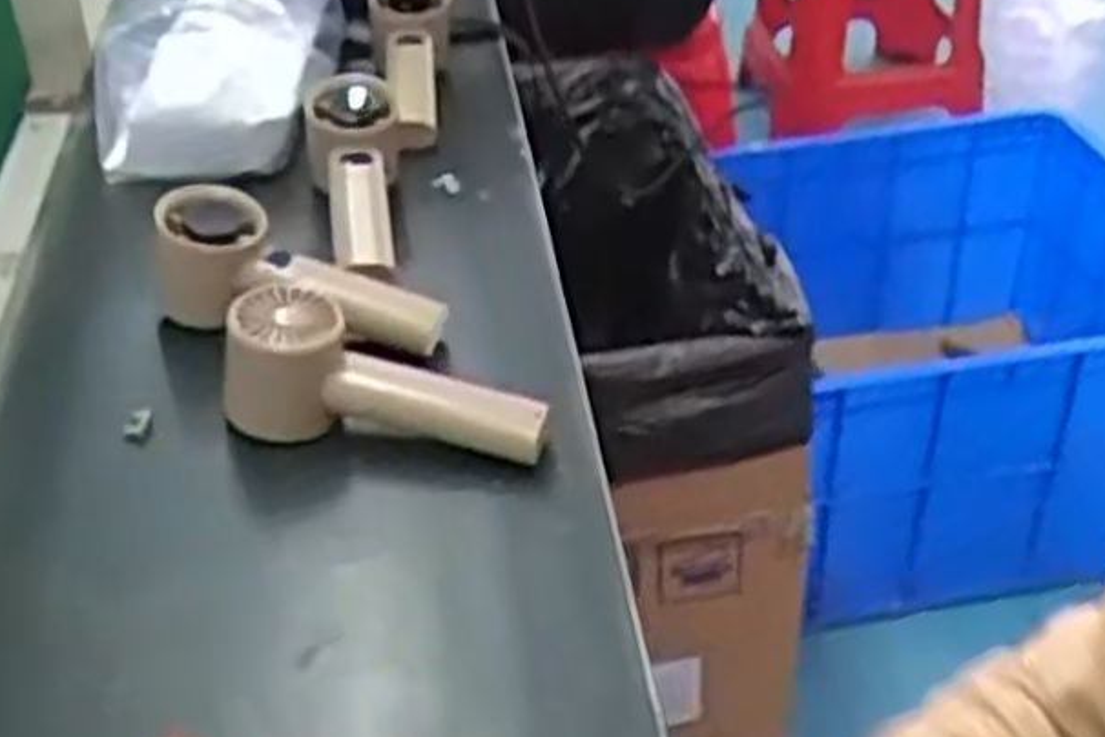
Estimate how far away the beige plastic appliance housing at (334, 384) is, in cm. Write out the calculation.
Edges: (223, 379), (548, 408)
Actual size: about 15.9 cm
Size in pixels = sqrt((548 - 223)^2 + (408 - 379)^2) = 326 px
Focal length: about 1410 px
Depth = focal length * actual size / size in pixels = 1410 * 15.9 / 326 = 68.8 cm
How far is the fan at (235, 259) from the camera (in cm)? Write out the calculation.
Edges: (157, 269), (446, 306)
Actual size: about 15.3 cm
Size in pixels = sqrt((446 - 157)^2 + (306 - 269)^2) = 291 px
Depth = focal length * actual size / size in pixels = 1410 * 15.3 / 291 = 74.1 cm
